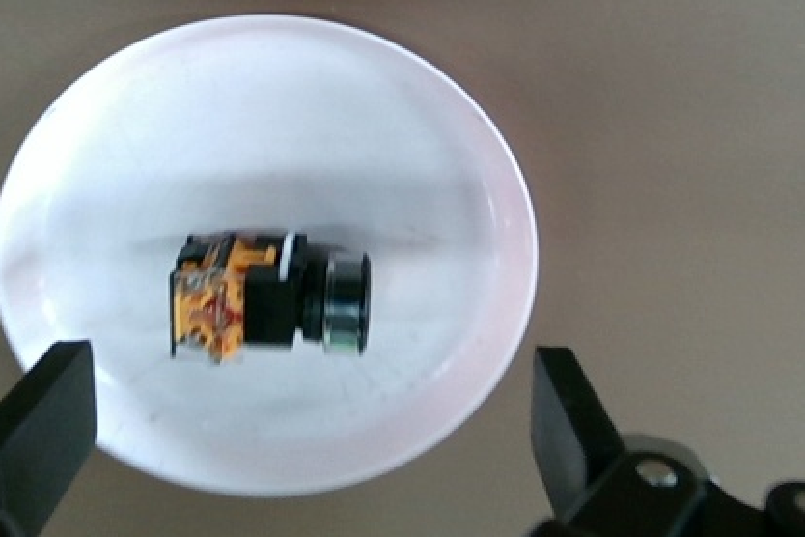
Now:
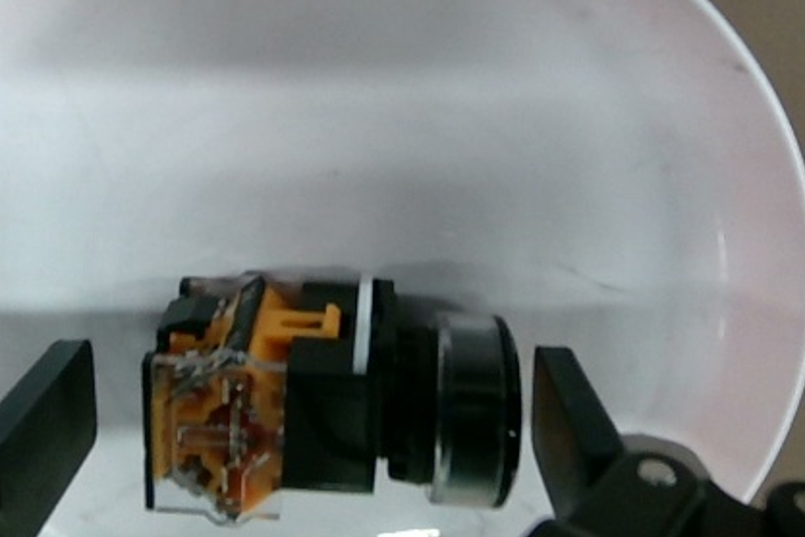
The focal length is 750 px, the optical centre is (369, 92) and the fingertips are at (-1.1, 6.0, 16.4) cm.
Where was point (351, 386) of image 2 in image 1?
[279, 287]
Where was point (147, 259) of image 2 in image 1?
[168, 224]
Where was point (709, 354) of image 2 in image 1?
[491, 273]
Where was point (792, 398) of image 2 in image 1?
[530, 296]
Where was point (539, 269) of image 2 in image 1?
[392, 228]
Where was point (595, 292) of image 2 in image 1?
[425, 241]
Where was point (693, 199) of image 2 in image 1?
[476, 192]
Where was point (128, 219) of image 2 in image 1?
[158, 201]
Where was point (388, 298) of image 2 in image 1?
[302, 244]
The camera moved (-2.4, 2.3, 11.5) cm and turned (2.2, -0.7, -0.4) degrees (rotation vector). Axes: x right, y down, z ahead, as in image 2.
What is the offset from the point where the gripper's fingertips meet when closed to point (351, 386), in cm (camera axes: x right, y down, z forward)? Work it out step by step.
Same point in image 1: (279, 287)
Lens distortion: small
With the camera's turn undone = (279, 287) rotated by (-2.2, 0.7, 0.4) degrees = (286, 317)
Disparity in y = 317 - 386 = -69 px
Pixels from centre = 317 - 92 = 225 px
Depth = (focal length * move down - pixels from centre * move ahead) / disparity = (750 * 2.3 - 225 * 11.5) / (-69) = (1725 - 2587.5) / (-69) = -862.5 / (-69) = 12.5 cm
Right of the camera = (x - centre x) * depth / focal length = (351 - 369) * 12.5 / 750 = -0.3 cm
Down from the camera = (y - centre y) * depth / focal length = (386 - 92) * 12.5 / 750 = 4.9 cm
From the fingertips = (right, down, depth) - fingertips = (-0.3, 4.9, 12.5) - (-1.1, 6.0, 16.4) = (0.8, -1.1, -3.9) cm
Would the fingertips close on that exact spot? maybe
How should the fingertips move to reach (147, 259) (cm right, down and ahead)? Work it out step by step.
Same point in image 1: (168, 224)
Lens distortion: small
With the camera's turn undone = (168, 224) rotated by (-2.2, 0.7, 0.4) degrees = (175, 252)
Disparity in x = 175 - 147 = 28 px
Pixels from centre = 175 - 369 = -194 px
Depth = (focal length * move right - pixels from centre * move ahead) / disparity = (750 * (-2.4) - (-194) * 11.5) / 28 = (-1800 - (-2231)) / 28 = 431 / 28 = 15.4 cm
Right of the camera = (x - centre x) * depth / focal length = (147 - 369) * 15.4 / 750 = -4.6 cm
Down from the camera = (y - centre y) * depth / focal length = (259 - 92) * 15.4 / 750 = 3.4 cm
From the fingertips = (right, down, depth) - fingertips = (-4.6, 3.4, 15.4) - (-1.1, 6.0, 16.4) = (-3.5, -2.6, -1.0) cm
Would the fingertips close on that exact spot? no
